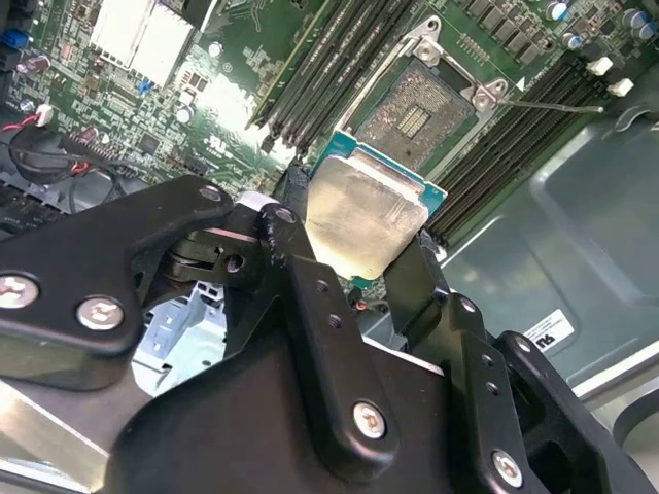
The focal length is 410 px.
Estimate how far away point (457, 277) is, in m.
0.294
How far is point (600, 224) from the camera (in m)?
0.218
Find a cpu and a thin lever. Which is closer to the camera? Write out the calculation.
Cpu: pixel (366, 211), depth ≈ 14.1 cm
Thin lever: pixel (546, 106), depth ≈ 24.6 cm
Compare the depths: 14.1 < 24.6
Answer: cpu
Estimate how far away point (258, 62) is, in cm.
23.9
